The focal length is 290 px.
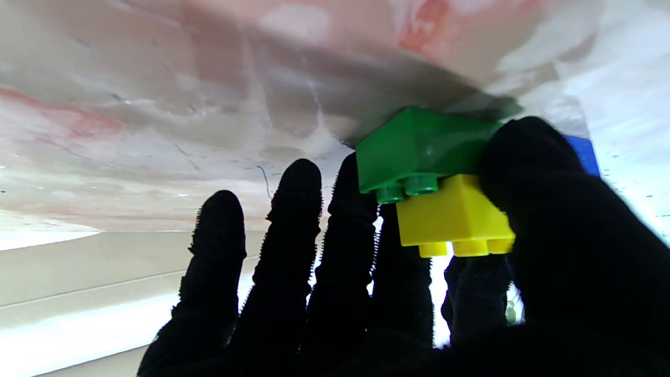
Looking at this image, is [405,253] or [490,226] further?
[405,253]

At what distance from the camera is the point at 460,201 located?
79 mm

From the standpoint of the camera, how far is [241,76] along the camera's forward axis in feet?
0.221

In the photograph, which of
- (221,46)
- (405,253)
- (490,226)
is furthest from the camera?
(405,253)

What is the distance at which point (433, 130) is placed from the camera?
8.2 centimetres

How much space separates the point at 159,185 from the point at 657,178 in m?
0.346

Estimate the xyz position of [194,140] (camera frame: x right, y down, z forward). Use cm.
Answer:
(-4.7, -1.7, 10.3)

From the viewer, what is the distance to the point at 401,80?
7.2 centimetres

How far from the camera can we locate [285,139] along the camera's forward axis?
105mm

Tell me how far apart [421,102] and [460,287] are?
0.525 feet

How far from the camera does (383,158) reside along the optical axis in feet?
0.296

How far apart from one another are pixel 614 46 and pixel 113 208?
27.7cm

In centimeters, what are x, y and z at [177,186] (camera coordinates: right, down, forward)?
(-8.6, -0.1, 16.6)

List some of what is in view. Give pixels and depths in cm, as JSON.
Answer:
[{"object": "green brick", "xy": [419, 144], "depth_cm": 7.9}, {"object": "yellow brick", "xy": [453, 219], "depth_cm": 8.1}]

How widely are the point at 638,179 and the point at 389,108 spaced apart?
25.1cm

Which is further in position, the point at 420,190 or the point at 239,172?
the point at 239,172

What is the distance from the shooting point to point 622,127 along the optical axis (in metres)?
0.109

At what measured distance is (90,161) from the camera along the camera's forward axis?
0.117m
